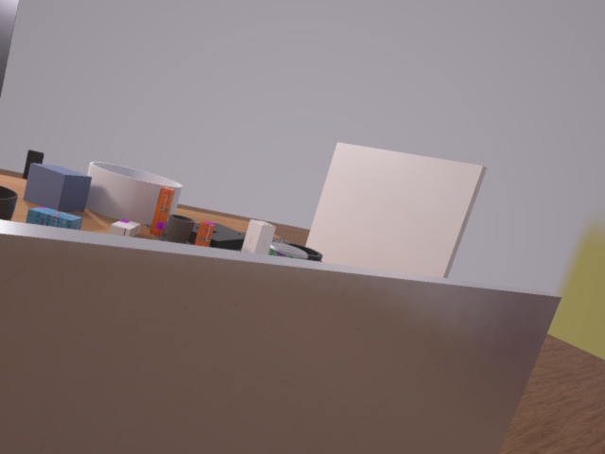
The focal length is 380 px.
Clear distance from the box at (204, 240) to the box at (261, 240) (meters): 0.06 meters
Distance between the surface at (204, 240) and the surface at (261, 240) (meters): 0.10 meters
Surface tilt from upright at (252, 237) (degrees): 1 degree
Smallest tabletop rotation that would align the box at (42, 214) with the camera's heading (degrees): 82 degrees
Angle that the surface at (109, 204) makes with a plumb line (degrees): 3 degrees
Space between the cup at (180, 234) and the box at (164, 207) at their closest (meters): 0.02 meters
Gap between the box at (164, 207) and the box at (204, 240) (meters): 0.08 meters
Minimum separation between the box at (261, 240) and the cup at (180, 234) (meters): 0.09 meters
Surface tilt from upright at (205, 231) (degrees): 0 degrees
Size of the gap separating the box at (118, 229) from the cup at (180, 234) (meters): 0.05 meters
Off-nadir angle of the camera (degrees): 83 degrees
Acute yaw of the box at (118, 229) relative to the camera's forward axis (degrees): 9 degrees
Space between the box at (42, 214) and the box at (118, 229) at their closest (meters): 0.04 meters
